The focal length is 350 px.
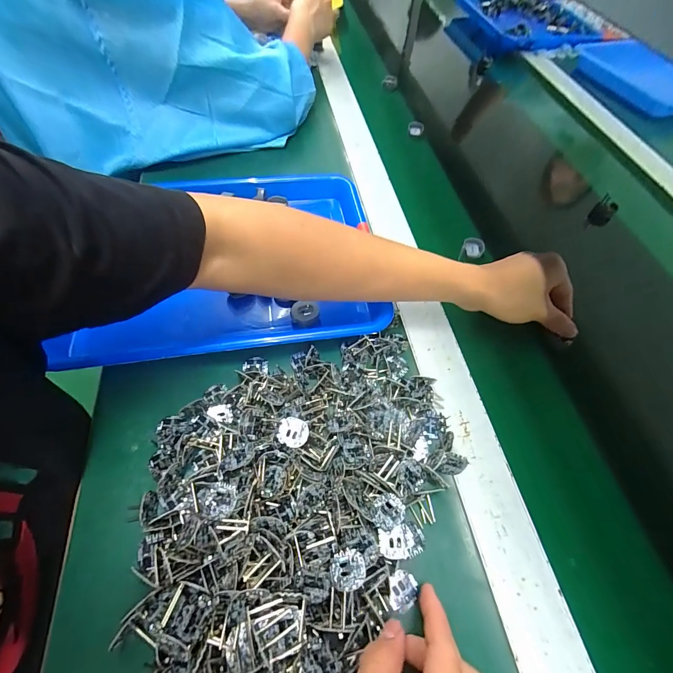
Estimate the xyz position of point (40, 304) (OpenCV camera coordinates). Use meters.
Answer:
(-0.153, -0.017, 0.180)

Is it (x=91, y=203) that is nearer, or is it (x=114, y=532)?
(x=91, y=203)

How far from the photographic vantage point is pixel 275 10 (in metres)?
0.672

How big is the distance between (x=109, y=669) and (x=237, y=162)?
57.3cm

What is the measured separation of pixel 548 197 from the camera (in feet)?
4.167

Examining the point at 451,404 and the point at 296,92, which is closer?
the point at 451,404

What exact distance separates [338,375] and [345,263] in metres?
0.103

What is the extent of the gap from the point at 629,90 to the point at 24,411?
106.9cm

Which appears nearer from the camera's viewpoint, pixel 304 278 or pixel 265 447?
pixel 265 447

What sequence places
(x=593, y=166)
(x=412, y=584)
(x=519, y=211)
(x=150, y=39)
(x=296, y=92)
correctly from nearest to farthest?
(x=412, y=584)
(x=150, y=39)
(x=296, y=92)
(x=593, y=166)
(x=519, y=211)

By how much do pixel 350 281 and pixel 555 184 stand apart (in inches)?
50.88

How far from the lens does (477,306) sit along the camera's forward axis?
33.8cm

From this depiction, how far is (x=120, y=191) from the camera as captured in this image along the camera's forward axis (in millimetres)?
206

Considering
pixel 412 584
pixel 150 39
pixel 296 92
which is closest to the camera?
pixel 412 584

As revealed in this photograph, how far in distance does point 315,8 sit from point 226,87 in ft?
0.998

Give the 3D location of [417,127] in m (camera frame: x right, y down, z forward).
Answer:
(0.137, -0.353, 0.585)

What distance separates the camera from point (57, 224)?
17.4cm

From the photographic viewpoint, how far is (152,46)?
0.432 meters

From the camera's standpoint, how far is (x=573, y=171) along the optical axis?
1169mm

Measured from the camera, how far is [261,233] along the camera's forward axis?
26.0 cm

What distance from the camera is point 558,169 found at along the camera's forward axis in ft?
3.861

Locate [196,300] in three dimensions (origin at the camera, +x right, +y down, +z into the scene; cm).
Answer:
(-15.0, -3.9, 37.0)

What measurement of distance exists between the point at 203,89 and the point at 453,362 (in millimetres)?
487
